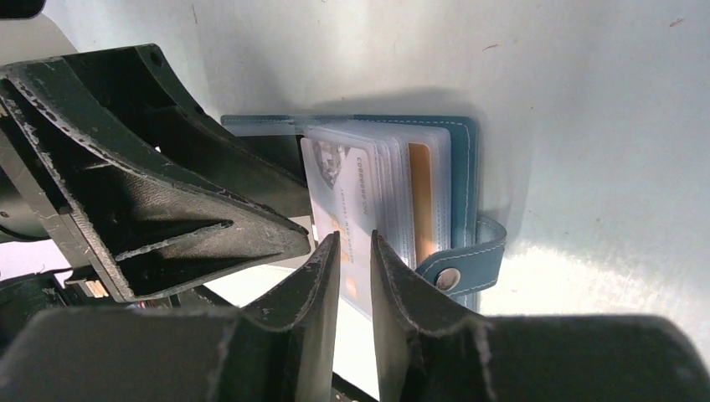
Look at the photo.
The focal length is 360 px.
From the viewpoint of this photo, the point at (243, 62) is 20.2 cm away.
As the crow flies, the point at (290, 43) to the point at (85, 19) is 23.5 cm.
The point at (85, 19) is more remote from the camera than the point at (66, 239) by 14.5 cm.
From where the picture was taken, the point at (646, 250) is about 12.0 cm away.
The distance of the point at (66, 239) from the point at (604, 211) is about 20.8 cm.
